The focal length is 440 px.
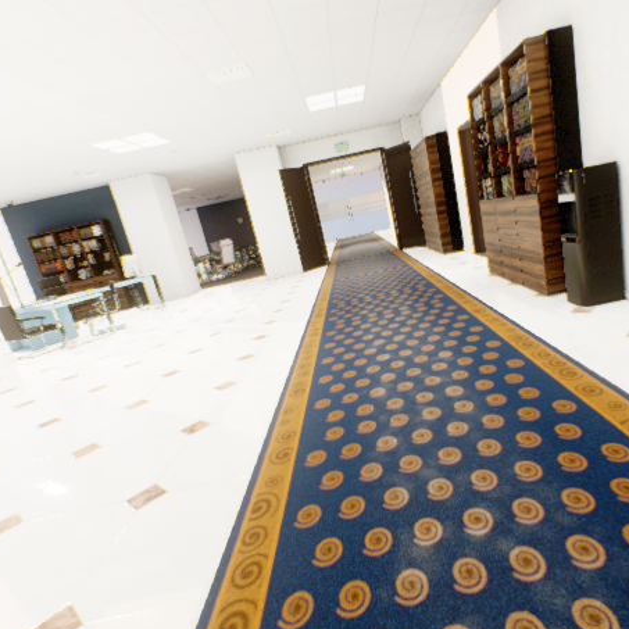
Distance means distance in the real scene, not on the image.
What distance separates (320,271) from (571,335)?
313 inches

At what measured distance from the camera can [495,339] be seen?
322 centimetres

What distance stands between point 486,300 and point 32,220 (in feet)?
38.3

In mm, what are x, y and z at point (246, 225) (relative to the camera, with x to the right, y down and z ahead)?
(-3284, -4436, 23341)

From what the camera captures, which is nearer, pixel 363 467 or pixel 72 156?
pixel 363 467

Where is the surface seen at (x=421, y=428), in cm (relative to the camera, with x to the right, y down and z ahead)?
(56, 59, 222)

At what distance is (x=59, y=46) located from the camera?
4.22m

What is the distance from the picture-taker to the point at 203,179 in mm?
13970

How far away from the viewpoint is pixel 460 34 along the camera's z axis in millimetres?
5609

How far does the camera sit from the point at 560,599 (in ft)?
3.66

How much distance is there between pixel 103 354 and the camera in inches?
254

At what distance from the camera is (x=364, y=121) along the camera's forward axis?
9.94 metres

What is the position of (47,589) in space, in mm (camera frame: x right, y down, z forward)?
(-1013, 1066, 1801)

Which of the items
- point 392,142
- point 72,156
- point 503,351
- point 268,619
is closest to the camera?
point 268,619

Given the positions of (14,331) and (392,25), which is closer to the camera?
(392,25)

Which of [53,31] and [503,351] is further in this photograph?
[53,31]

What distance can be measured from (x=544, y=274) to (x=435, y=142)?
16.5 feet

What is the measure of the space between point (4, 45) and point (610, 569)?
5284 mm

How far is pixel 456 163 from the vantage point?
7.90 meters

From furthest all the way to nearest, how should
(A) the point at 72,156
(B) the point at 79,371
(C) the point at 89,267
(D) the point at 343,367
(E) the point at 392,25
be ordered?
(C) the point at 89,267 → (A) the point at 72,156 → (B) the point at 79,371 → (E) the point at 392,25 → (D) the point at 343,367

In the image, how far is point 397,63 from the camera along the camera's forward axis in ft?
20.7

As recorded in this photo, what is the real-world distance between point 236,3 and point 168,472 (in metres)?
3.78

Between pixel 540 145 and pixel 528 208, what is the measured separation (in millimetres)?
581
